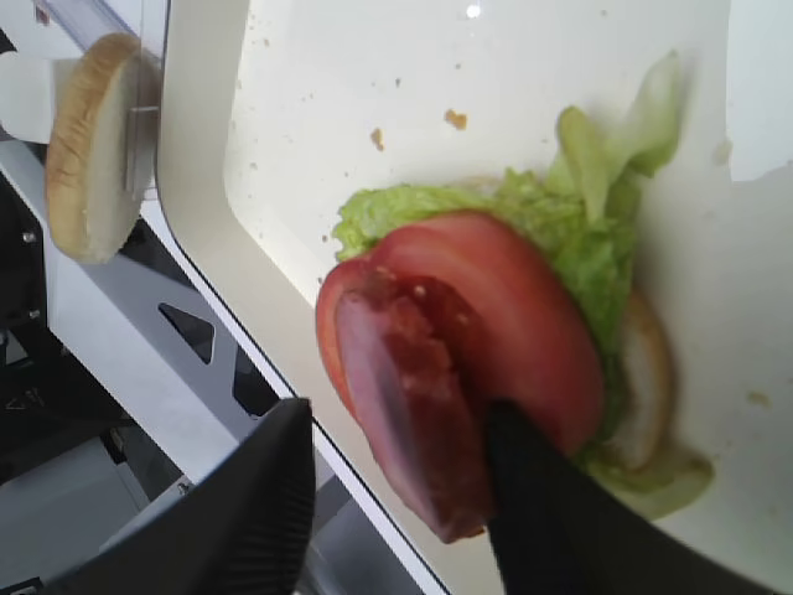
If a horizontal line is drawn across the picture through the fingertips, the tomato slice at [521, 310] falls above it.
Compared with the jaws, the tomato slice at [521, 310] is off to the right.
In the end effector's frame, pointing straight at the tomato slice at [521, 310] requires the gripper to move up.
